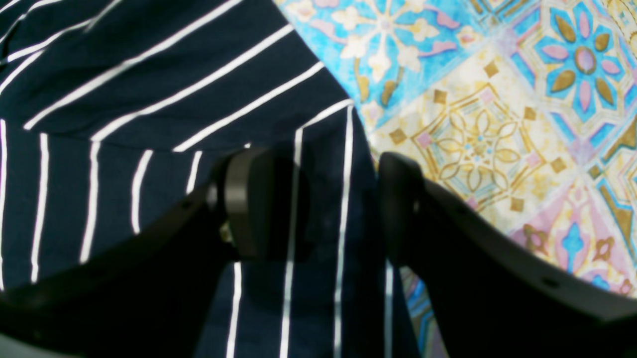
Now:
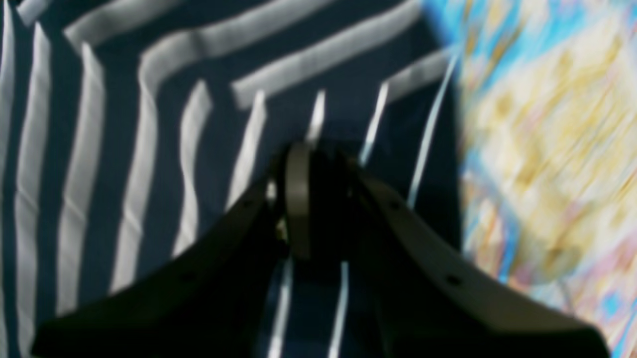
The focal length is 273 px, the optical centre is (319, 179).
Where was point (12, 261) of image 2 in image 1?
out of view
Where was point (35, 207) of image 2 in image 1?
out of view
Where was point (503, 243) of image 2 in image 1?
hidden
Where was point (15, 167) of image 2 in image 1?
out of view
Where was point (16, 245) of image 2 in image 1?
out of view
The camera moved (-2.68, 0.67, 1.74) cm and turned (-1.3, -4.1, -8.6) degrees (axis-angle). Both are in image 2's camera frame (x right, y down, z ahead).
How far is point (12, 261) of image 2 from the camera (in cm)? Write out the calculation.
Match in image 1: out of view, so can't triangulate
Depth by eye ~ 13.5 cm
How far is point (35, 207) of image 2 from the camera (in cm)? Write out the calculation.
Match in image 1: out of view, so can't triangulate
Depth by eye ~ 13.4 cm
